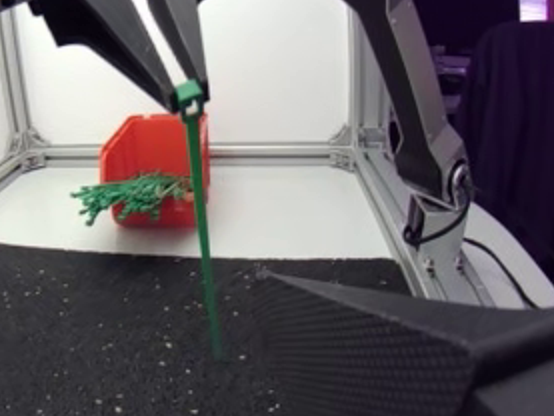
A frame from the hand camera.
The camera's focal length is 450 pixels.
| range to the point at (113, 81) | 83.9 cm |
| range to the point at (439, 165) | 45.9 cm |
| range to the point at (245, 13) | 80.1 cm |
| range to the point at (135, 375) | 37.6 cm |
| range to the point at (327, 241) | 63.5 cm |
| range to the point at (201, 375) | 38.7 cm |
